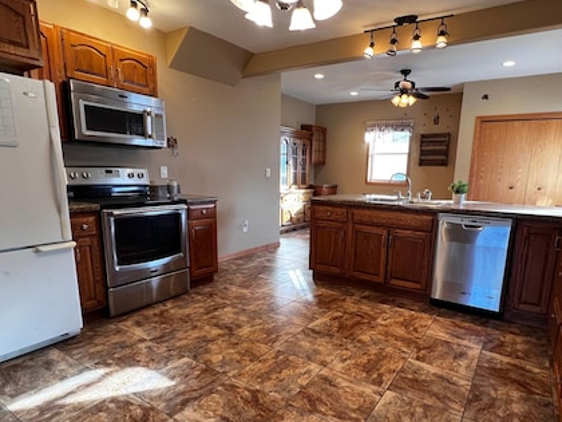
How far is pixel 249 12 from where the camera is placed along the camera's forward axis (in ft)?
7.05

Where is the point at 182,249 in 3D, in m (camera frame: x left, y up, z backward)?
(0.88, -0.38, -3.37)

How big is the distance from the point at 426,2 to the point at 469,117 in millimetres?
3109

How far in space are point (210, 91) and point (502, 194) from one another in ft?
14.8

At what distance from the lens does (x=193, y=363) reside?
7.17ft

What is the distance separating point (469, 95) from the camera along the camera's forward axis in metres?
5.43

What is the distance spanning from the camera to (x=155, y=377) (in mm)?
2054

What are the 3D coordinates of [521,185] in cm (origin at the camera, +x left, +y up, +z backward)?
(-369, 38, -514)

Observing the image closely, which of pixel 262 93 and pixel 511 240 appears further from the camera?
pixel 262 93

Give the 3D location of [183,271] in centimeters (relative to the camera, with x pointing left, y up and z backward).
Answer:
(89, -58, -340)

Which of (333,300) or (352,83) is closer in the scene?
(333,300)

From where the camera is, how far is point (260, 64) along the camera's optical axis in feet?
14.2

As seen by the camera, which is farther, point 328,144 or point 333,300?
point 328,144

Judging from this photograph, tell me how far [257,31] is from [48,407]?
3449mm

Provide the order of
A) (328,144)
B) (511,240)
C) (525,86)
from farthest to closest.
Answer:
(328,144), (525,86), (511,240)

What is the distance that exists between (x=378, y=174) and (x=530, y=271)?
484 cm

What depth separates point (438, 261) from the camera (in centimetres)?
292

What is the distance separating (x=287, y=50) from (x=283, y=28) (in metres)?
0.49

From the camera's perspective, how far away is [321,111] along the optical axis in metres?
7.85

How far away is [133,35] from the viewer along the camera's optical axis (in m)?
3.66

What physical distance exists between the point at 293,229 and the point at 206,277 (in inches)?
134

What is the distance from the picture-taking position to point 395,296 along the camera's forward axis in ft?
10.7

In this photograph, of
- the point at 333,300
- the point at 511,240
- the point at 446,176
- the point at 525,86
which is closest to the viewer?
the point at 511,240
